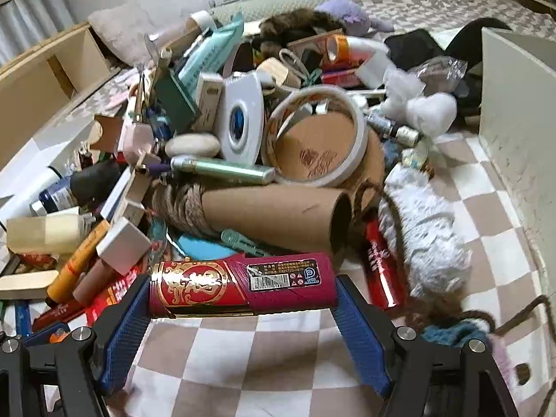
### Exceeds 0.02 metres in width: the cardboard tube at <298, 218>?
yes

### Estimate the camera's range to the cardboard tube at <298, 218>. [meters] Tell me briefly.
Approximately 0.15 metres.

